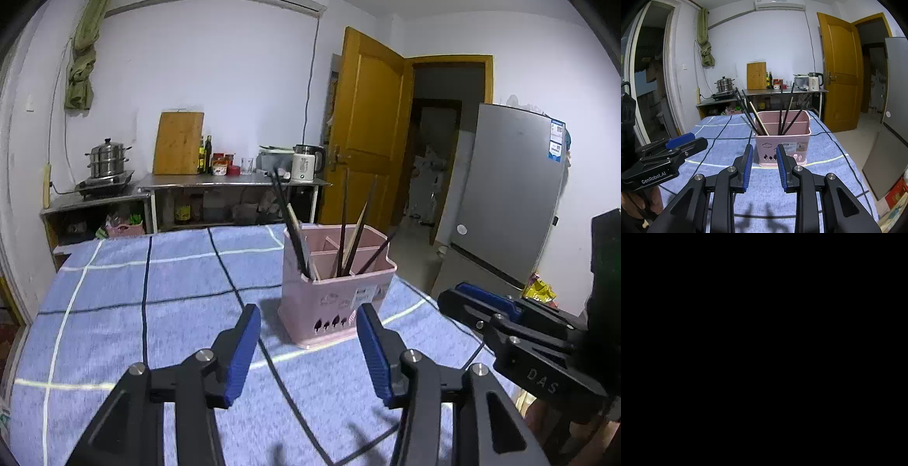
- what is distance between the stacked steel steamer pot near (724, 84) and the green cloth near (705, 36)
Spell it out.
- nine hundred forty millimetres
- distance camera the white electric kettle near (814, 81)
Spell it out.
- one thousand two hundred ten millimetres
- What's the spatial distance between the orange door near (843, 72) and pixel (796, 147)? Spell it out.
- one thousand six hundred twenty millimetres
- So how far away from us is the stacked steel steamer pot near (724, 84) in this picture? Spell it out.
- one thousand four hundred twenty-three millimetres
